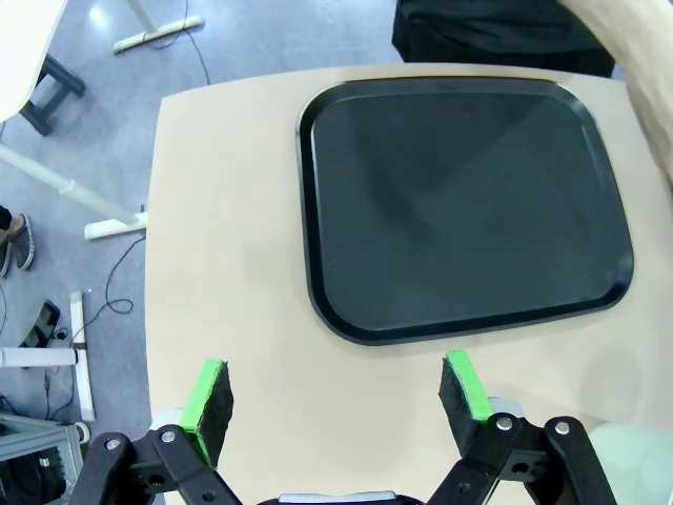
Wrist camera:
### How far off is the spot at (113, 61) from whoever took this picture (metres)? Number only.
1.47

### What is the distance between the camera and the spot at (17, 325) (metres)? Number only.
1.20

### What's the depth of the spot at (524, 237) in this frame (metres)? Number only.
0.34

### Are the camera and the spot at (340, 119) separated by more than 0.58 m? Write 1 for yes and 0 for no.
0

